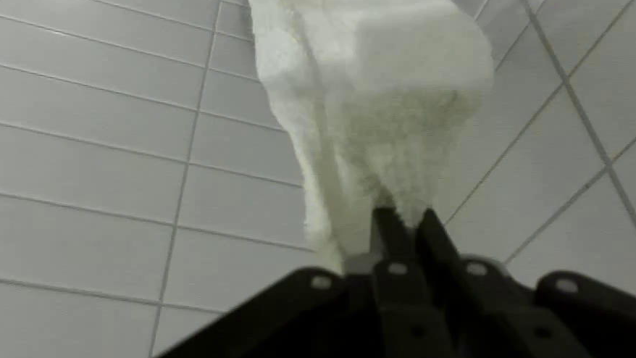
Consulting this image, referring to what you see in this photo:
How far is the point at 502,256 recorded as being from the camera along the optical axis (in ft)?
1.159

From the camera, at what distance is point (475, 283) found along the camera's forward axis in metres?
0.121

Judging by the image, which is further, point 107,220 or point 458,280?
point 107,220

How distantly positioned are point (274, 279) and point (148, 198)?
0.426ft

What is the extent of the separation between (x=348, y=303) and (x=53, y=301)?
33.2 cm

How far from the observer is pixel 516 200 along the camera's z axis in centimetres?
35.2

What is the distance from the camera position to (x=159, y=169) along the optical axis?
1.591 feet

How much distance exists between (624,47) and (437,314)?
0.843ft

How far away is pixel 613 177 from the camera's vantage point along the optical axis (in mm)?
280

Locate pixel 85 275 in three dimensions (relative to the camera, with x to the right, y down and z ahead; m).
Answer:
(-0.176, 0.073, 0.399)

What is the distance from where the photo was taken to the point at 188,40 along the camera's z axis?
0.621 m

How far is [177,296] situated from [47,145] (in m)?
0.186

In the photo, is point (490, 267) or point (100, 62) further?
point (100, 62)

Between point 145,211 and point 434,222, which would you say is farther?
point 145,211

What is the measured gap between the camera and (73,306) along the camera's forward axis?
0.381 m

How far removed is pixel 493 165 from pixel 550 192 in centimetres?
6.8

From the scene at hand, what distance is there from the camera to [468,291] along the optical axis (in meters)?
0.118

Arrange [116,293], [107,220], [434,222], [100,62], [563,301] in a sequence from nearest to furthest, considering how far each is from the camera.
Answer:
[563,301] < [434,222] < [116,293] < [107,220] < [100,62]

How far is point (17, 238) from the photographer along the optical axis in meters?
0.401

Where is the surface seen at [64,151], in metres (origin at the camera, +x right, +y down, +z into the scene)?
(-0.224, -0.025, 0.466)

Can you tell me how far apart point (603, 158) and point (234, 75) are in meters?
0.415

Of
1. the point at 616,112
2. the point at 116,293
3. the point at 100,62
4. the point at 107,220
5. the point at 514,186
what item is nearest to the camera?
the point at 616,112

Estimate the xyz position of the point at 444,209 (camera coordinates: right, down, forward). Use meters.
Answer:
(0.105, 0.026, 0.444)
